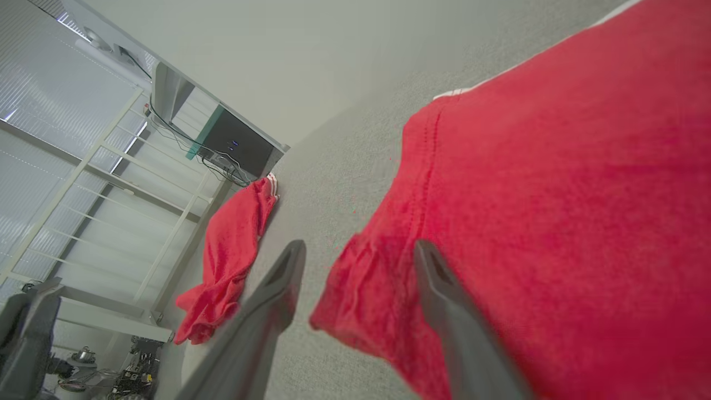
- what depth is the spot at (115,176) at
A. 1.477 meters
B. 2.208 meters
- B
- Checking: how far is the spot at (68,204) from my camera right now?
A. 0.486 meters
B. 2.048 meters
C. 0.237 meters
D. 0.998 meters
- B
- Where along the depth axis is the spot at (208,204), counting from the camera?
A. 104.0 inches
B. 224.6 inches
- A
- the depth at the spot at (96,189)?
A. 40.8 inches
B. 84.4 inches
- B
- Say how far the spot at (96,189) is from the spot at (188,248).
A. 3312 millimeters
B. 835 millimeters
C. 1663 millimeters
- B
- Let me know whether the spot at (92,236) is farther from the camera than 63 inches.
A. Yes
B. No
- A
